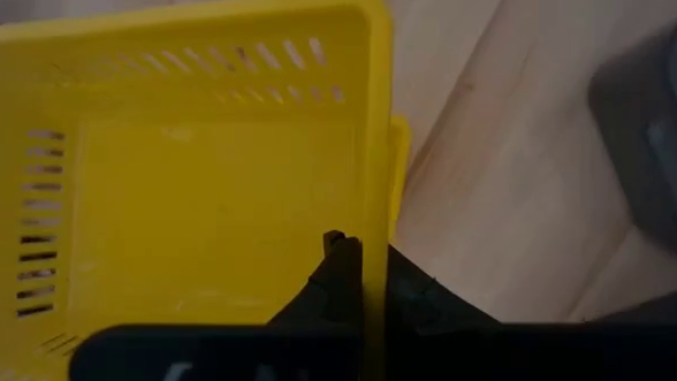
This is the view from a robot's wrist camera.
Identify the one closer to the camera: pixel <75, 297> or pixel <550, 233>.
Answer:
Pixel <75, 297>.
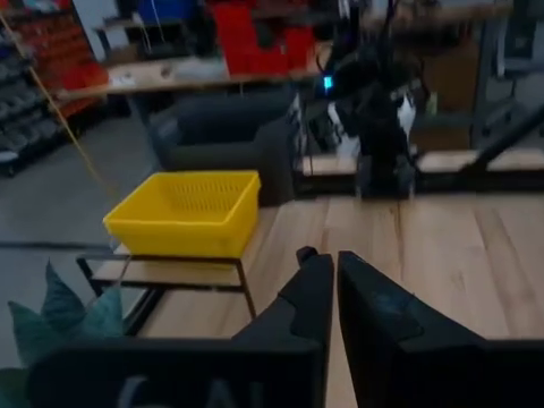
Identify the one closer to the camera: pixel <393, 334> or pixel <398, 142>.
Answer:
Pixel <393, 334>.
